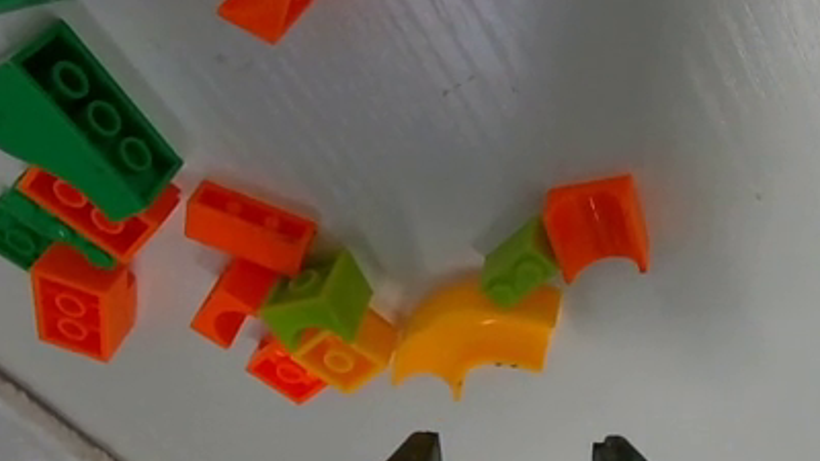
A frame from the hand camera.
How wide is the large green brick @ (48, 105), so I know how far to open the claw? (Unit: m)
0.020 m
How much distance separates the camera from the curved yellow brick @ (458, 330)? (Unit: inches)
6.7 in
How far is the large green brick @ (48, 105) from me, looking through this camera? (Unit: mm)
133 mm
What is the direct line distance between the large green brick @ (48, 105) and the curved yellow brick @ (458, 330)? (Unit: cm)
8.4 cm
